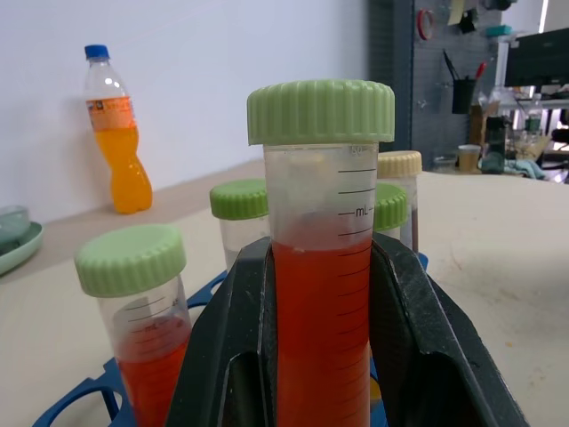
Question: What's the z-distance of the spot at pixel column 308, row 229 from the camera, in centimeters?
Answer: 7.8 centimeters

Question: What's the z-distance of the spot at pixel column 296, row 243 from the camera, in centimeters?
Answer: 8.0 centimeters

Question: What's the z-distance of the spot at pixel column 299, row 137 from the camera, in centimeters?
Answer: 7.3 centimeters

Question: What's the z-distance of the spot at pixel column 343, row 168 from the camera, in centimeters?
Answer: 7.5 centimeters

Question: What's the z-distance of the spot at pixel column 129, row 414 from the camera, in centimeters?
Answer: 14.1 centimeters

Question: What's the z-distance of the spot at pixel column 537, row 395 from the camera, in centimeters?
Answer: 18.5 centimeters

